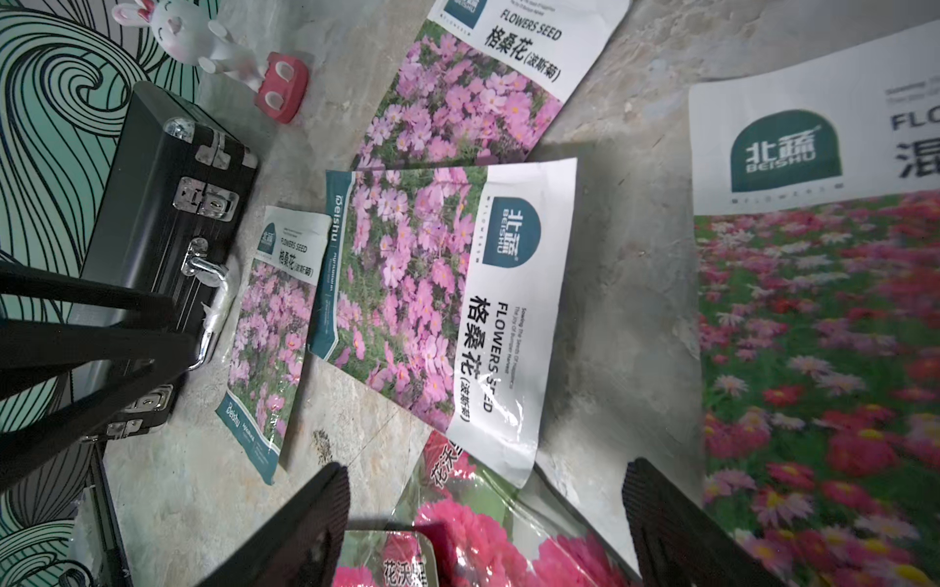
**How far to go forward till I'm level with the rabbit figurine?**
0.242 m.

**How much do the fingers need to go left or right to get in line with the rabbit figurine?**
0.222 m left.

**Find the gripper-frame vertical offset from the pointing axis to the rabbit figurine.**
0.136 m up.

